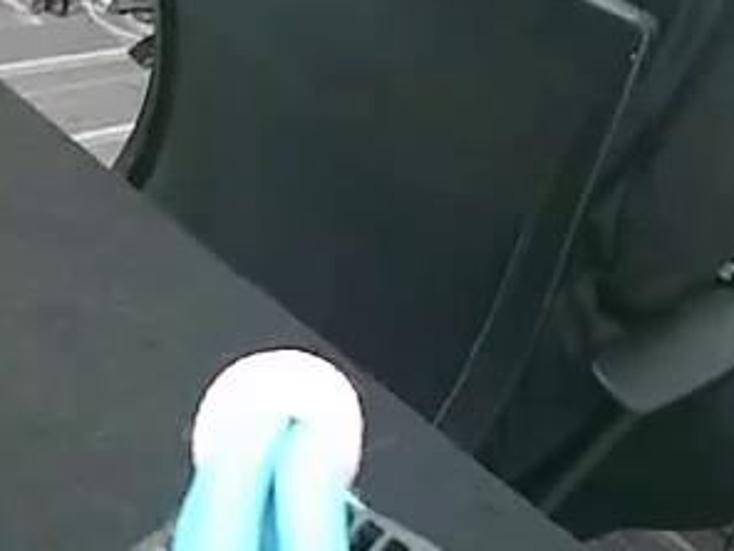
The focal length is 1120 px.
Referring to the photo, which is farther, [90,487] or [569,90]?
[569,90]

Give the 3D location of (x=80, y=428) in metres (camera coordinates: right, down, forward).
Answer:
(-0.119, 0.063, 0.462)

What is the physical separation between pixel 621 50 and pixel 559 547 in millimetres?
286

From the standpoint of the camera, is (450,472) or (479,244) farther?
(479,244)

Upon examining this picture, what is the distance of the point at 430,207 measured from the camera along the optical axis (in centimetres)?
73.6

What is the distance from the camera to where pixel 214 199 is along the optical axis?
0.842 m

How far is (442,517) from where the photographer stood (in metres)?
0.491

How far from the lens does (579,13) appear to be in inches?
24.93

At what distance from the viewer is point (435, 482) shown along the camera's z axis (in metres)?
0.505

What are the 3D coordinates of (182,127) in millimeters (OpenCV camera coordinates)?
(-139, -111, 849)

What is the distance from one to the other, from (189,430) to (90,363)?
5.5cm

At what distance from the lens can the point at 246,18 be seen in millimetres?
754

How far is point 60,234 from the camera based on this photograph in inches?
21.78

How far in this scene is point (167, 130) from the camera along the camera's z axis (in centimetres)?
87.9

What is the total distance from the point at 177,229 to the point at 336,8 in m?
0.206

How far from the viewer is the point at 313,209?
78.6 cm

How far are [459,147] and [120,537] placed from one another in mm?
368

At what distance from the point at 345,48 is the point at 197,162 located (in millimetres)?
180

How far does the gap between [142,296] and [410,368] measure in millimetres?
303

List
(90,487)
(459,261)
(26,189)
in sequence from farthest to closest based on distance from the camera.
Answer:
(459,261) → (26,189) → (90,487)

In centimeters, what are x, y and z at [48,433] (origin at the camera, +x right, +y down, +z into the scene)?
(-13.0, 6.4, 45.5)

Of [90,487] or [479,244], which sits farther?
[479,244]

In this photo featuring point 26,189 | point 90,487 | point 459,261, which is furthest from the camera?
point 459,261
